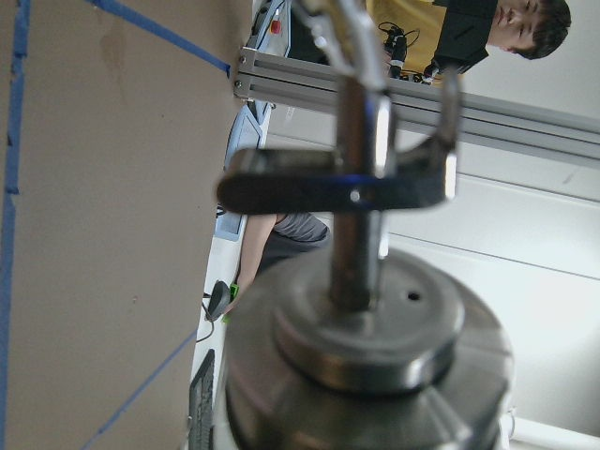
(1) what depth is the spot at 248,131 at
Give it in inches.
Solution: Depth: 39.7 inches.
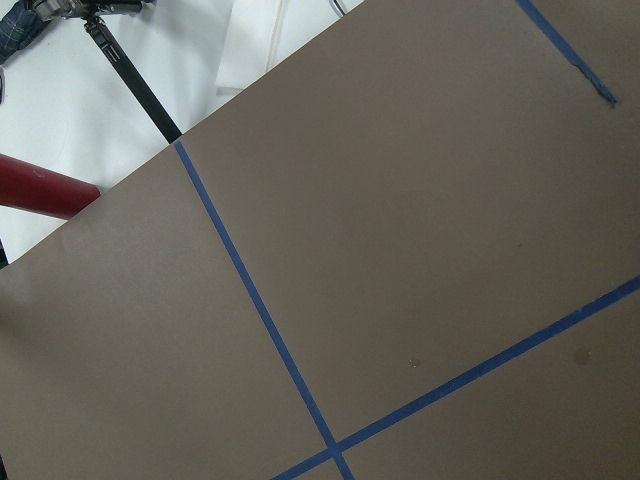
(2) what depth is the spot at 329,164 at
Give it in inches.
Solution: Depth: 20.0 inches.
